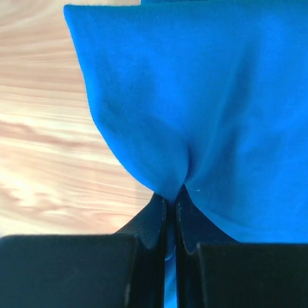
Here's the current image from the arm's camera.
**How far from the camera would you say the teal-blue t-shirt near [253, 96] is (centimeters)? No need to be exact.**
approx. 15 cm

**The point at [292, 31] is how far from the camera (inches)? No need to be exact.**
approx. 5 in

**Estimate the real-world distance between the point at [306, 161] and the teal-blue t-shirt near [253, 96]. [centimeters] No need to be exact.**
approx. 6 cm

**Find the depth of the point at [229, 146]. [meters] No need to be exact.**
approx. 0.16 m

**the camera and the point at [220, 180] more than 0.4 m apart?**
no

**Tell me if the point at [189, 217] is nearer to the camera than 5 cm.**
no

